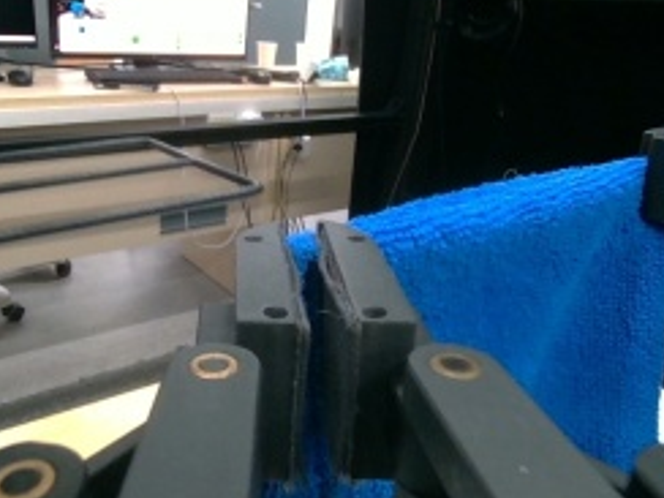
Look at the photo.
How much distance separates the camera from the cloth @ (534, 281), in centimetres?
Roughly 16.7 centimetres

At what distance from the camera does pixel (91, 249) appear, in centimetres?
Roughly 147.5 centimetres

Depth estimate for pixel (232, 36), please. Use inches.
Roughly 72.7 inches

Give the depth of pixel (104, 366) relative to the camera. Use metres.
Roughly 1.572 metres

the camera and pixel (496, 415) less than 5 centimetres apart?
Nope

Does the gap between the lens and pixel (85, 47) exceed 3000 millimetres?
Nope

